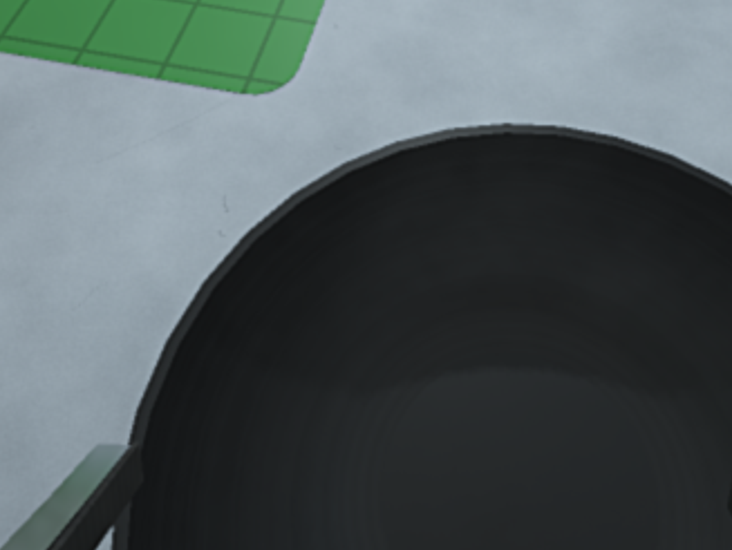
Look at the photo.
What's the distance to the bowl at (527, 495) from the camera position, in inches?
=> 6.8 in
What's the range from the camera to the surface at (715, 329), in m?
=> 0.170 m
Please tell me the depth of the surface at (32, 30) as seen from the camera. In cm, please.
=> 25.0 cm
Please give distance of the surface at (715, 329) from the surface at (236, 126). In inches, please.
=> 6.6 in
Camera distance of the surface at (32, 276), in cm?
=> 20.9 cm
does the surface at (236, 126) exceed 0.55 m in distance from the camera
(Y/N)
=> N
